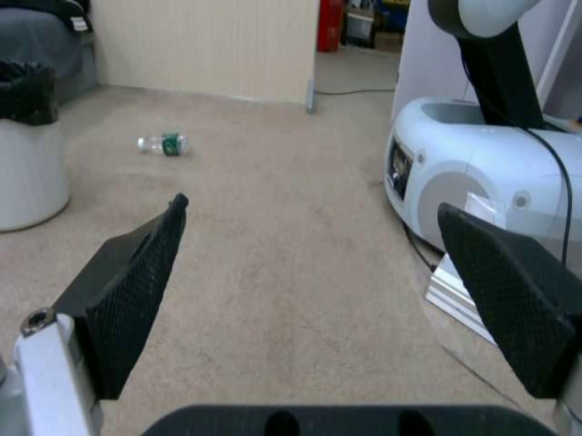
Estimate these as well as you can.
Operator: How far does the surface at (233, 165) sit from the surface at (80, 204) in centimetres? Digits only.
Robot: 44.6
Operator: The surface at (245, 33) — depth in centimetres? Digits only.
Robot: 153.7
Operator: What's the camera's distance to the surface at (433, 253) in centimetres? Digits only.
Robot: 73.1
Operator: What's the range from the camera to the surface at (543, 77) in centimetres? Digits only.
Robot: 140.1
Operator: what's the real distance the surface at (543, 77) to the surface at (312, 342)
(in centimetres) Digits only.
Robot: 161.1
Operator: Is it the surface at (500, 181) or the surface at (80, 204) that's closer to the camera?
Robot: surface at (500, 181)
